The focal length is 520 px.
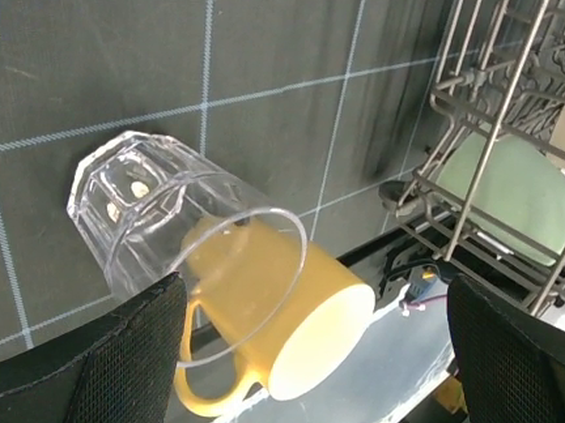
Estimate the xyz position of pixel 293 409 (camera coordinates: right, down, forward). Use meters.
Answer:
(0.013, 0.224, 0.577)

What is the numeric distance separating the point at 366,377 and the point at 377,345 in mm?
71

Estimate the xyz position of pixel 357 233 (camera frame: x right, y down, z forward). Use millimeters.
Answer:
(69, 20, 465)

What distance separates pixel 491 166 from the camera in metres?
0.36

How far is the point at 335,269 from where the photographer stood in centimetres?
27.7

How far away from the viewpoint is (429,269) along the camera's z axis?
1.945 feet

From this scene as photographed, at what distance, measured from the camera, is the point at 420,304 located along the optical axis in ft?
2.18

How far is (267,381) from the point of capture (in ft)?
0.86

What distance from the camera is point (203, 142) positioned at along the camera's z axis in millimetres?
287

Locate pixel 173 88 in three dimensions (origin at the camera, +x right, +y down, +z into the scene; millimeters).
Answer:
(-52, -60, 255)

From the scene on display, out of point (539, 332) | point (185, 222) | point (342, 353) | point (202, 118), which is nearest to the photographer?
point (539, 332)

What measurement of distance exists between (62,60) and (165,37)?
0.152 ft

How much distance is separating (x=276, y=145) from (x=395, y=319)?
1.308 ft

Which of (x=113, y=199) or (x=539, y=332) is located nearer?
(x=539, y=332)

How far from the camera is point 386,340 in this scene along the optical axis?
2.201 ft

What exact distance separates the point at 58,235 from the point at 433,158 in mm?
252

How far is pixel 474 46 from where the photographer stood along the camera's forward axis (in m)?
0.42

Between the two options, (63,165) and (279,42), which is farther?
(279,42)

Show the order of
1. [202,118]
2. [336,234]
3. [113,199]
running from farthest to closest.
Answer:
[336,234] → [202,118] → [113,199]

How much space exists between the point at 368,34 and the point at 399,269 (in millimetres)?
282

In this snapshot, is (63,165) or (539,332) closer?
(539,332)

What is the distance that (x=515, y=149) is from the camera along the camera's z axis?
36.6cm

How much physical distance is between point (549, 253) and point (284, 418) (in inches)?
14.90
